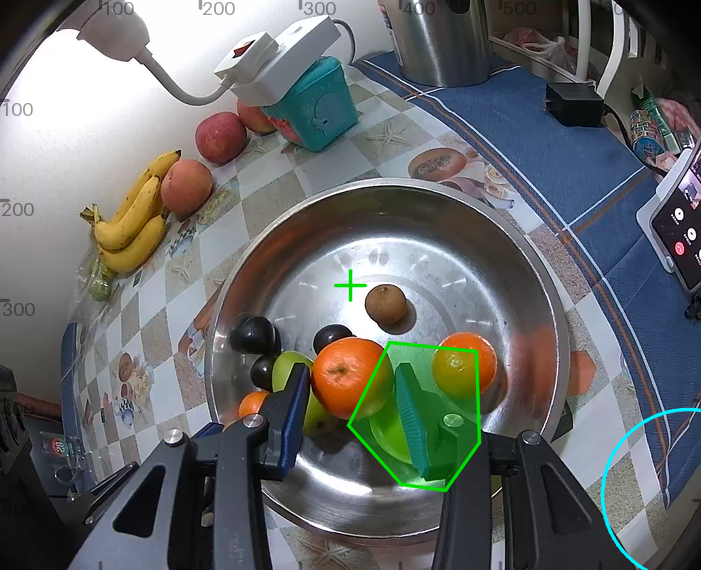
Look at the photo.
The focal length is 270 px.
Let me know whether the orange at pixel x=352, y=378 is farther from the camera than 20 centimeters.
No.

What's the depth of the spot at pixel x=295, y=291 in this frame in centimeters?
20.4 centimeters.

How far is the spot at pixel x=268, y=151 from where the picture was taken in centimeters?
28.1 centimeters.

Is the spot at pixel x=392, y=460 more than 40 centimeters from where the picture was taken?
No.

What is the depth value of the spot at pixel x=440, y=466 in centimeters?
6.3 centimeters.

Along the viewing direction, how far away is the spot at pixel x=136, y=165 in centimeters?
29.8 centimeters.

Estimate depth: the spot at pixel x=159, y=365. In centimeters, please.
23.9 centimeters.

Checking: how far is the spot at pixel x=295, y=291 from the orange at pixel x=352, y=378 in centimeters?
10.9 centimeters.

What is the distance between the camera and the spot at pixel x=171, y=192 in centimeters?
25.2 centimeters.

